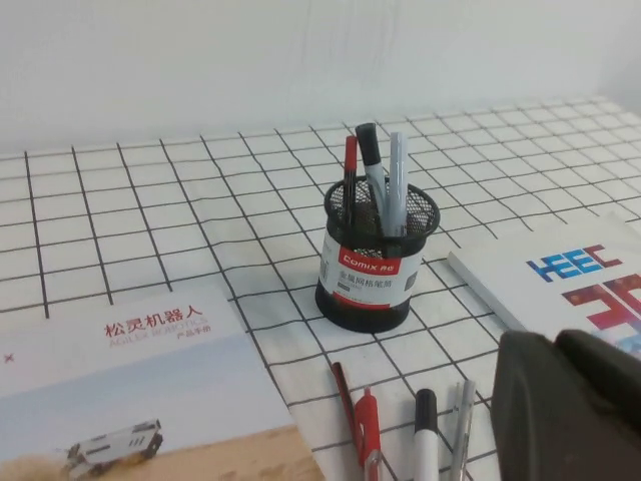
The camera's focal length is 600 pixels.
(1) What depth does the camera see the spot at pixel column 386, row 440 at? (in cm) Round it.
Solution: About 42 cm
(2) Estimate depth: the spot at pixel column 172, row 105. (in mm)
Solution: About 704 mm
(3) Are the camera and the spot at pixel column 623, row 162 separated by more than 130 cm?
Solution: No
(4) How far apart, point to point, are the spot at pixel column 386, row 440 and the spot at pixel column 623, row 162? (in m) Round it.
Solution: About 0.55 m
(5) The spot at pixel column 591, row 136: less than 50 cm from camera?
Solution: No
